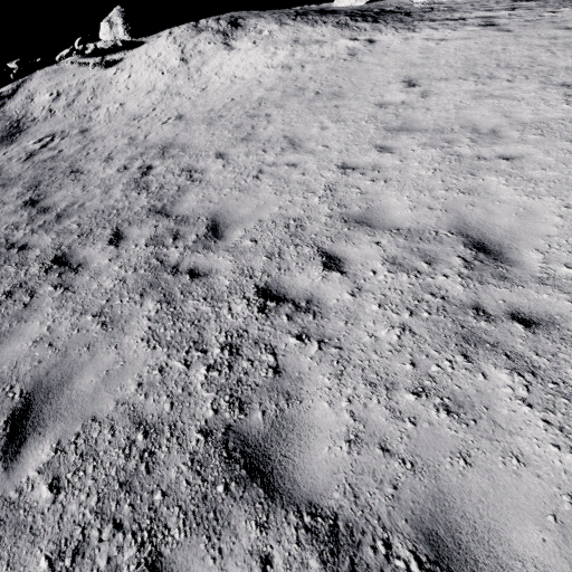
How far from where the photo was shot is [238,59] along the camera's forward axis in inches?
754

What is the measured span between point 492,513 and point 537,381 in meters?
1.32

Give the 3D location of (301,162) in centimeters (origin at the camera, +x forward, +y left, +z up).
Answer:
(828, -31, 276)

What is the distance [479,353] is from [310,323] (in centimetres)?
172

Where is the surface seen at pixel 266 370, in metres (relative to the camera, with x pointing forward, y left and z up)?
(3.70, 0.22, -0.89)

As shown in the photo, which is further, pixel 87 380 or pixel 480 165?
pixel 480 165

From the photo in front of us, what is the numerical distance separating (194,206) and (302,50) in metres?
14.9

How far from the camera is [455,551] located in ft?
7.67

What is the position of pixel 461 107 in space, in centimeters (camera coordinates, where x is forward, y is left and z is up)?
(918, -417, 424)

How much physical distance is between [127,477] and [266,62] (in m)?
19.5

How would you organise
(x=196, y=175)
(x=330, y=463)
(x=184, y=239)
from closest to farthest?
(x=330, y=463) < (x=184, y=239) < (x=196, y=175)

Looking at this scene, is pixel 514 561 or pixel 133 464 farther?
pixel 133 464

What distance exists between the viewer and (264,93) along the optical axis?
1415cm

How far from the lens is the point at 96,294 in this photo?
17.0 ft

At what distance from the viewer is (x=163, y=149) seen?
35.7 ft

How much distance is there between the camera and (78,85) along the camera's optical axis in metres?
19.8

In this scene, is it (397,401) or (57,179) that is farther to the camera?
(57,179)

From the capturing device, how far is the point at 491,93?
378 inches

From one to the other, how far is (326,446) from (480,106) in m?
9.18

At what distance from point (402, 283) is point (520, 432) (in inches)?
81.3

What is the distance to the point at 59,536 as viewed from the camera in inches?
100

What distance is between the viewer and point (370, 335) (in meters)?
3.93

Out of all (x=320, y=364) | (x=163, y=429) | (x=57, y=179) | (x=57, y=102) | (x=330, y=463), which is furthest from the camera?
(x=57, y=102)
